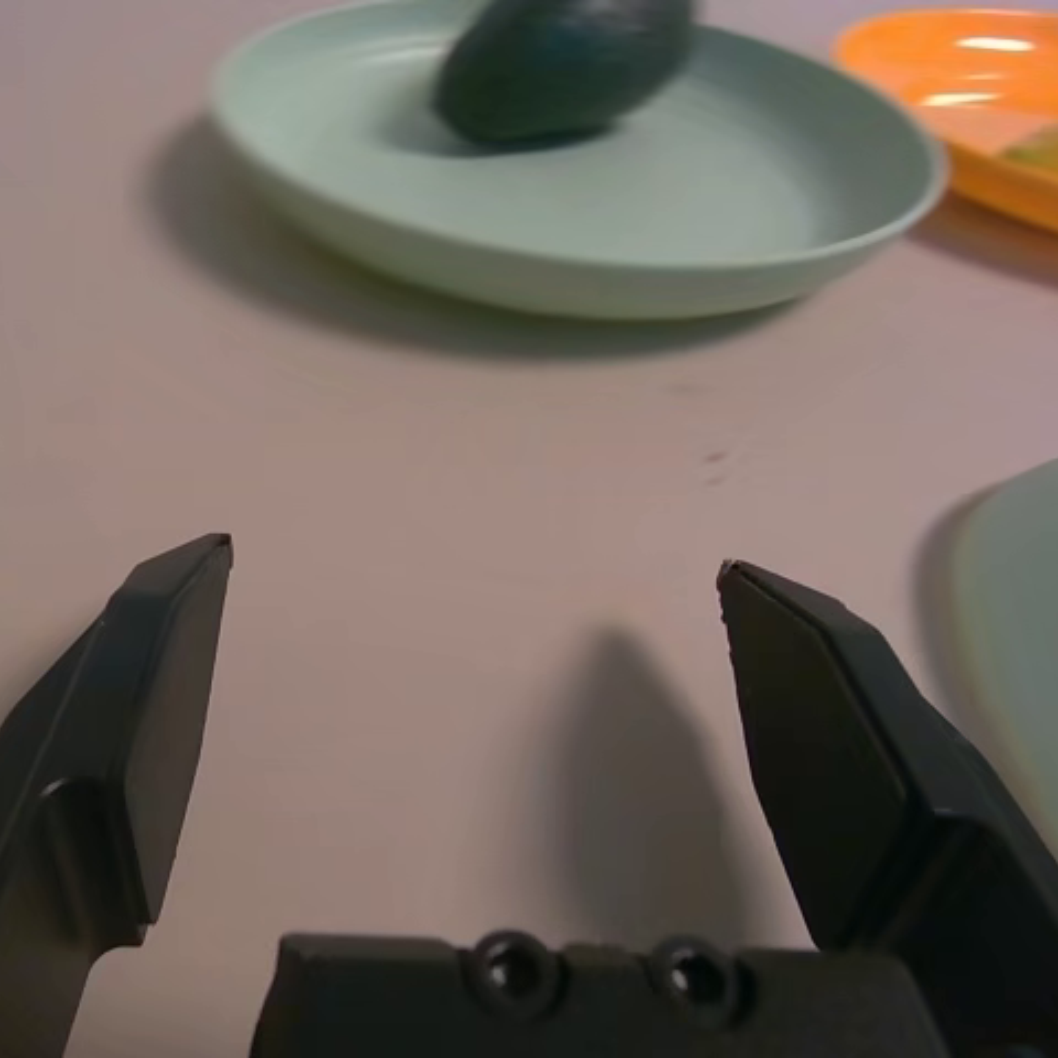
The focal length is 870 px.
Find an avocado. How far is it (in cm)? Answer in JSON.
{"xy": [545, 67], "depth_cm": 24.9}
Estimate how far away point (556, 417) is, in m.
0.191
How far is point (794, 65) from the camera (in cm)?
25.9
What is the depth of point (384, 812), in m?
0.129
